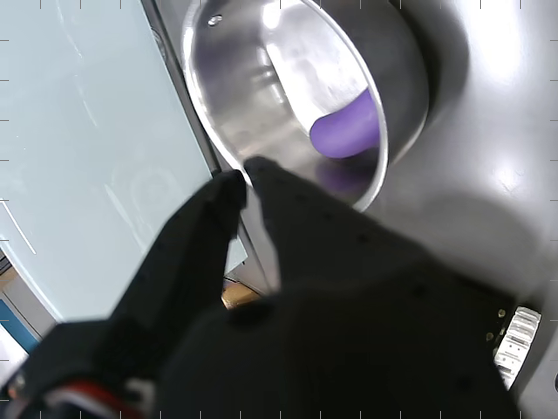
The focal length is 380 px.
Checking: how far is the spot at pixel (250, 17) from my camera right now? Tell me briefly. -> 12 in.
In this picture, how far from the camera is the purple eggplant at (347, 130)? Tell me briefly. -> I'd estimate 13 in.
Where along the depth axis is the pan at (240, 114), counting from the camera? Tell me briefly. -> Roughly 15 in.
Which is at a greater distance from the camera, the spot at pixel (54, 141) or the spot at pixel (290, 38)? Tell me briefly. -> It would be the spot at pixel (54, 141).
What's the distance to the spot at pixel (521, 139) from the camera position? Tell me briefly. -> 9 in from the camera.
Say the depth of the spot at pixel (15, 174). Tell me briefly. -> I'd estimate 17 in.
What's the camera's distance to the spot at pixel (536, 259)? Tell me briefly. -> 11 in or so.
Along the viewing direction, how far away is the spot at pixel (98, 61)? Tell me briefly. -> Depth: 18 in.
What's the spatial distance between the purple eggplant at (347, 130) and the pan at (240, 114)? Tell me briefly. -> My estimate is 4 in.
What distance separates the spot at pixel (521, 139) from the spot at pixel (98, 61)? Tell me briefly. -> I get 21 in.
